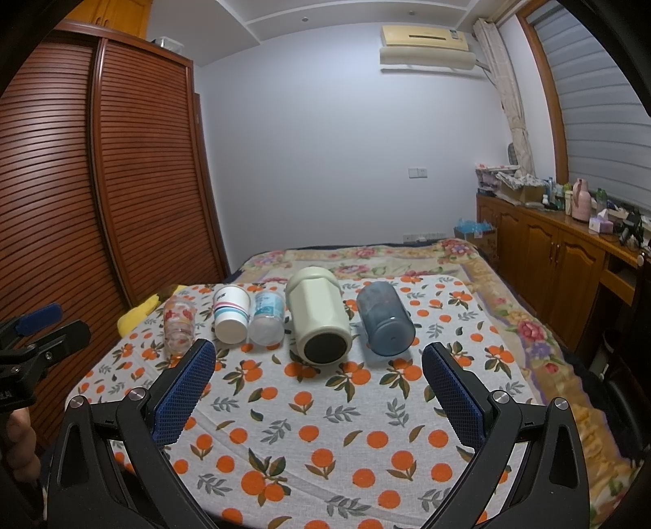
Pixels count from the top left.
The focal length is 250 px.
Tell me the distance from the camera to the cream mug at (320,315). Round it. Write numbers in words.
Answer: Thirty centimetres
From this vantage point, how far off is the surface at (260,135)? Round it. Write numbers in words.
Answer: Two hundred ten centimetres
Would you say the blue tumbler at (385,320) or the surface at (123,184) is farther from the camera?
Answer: The surface at (123,184)
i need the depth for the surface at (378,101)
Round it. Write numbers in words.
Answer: One hundred eighty-four centimetres
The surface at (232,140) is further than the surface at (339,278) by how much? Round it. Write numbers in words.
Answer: Ninety-four centimetres
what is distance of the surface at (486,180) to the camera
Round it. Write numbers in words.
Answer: One hundred seventy-six centimetres
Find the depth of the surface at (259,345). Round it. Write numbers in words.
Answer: Thirty-seven centimetres
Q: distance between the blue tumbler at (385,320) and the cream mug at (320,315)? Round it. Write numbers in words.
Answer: Eight centimetres
